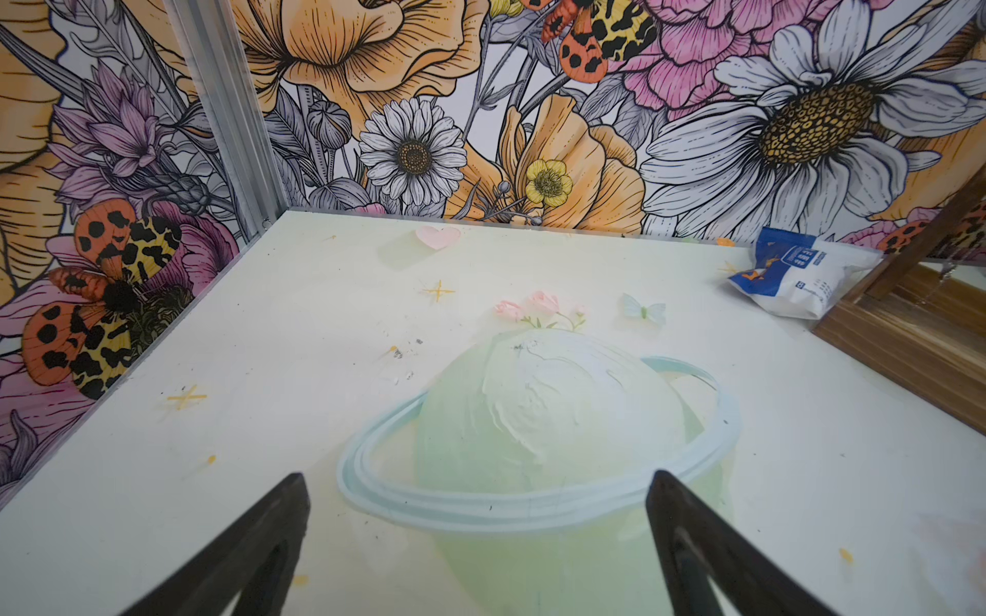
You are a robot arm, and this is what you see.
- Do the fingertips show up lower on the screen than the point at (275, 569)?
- no
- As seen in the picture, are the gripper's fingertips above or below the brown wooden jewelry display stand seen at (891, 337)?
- below
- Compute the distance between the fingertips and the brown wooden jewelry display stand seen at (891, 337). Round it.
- about 37cm
